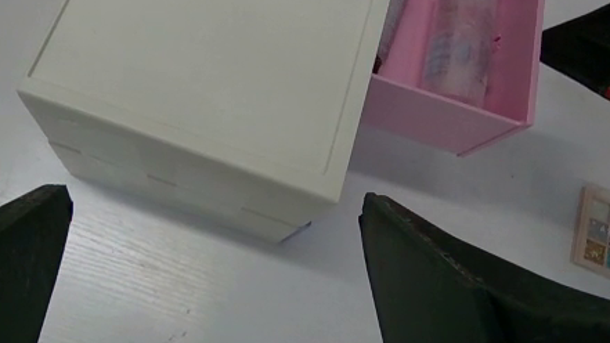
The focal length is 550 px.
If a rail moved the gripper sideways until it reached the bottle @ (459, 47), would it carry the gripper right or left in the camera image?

Right.

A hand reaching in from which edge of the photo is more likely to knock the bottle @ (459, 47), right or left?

Right.

